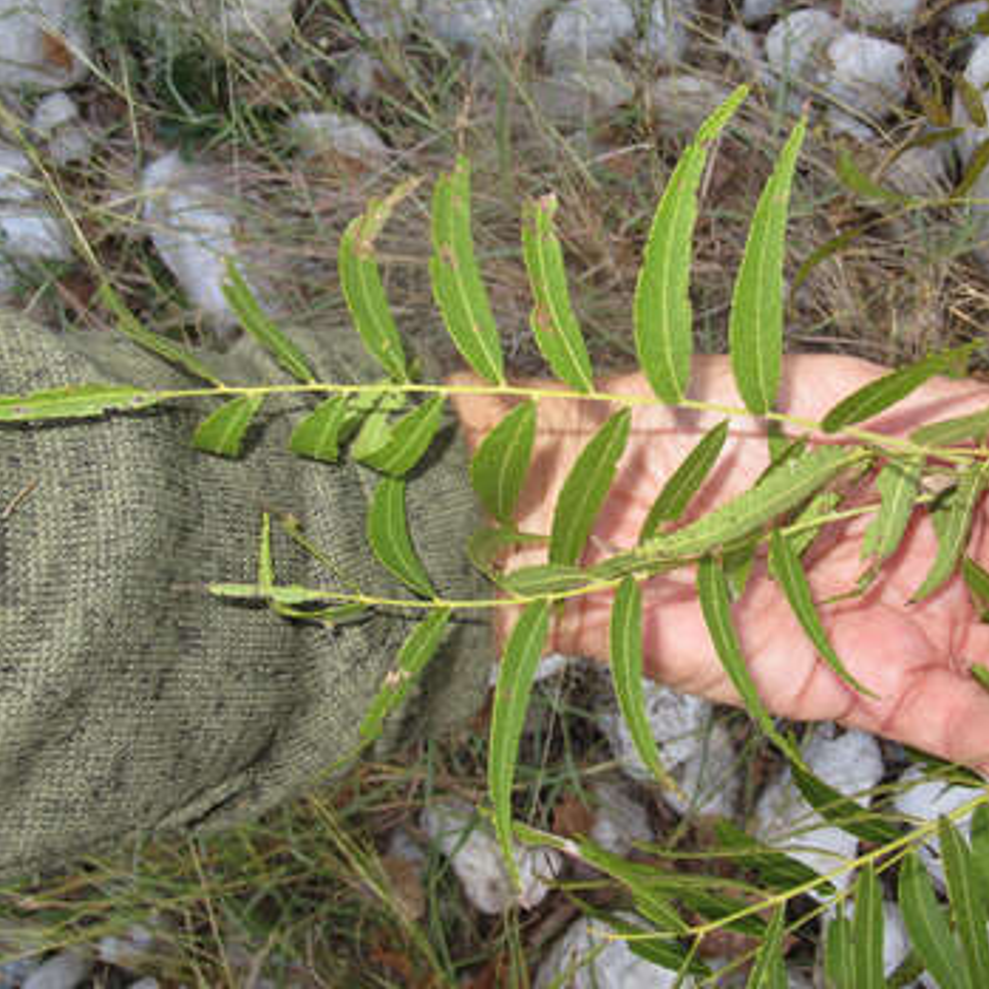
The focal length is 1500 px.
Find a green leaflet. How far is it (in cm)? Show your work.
Position in the image: (673, 267)
Edges: (653, 389), (741, 86)
Size in pixels = sqrt((741 - 653)**2 + (389 - 86)**2) = 316 px
Actual size ~ 7.0 cm
Depth = focal length * actual size / size in pixels = 1500 * 7.0 / 316 = 33.2 cm
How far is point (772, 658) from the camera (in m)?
0.481
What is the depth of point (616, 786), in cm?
62.8
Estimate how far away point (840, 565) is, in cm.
46.8
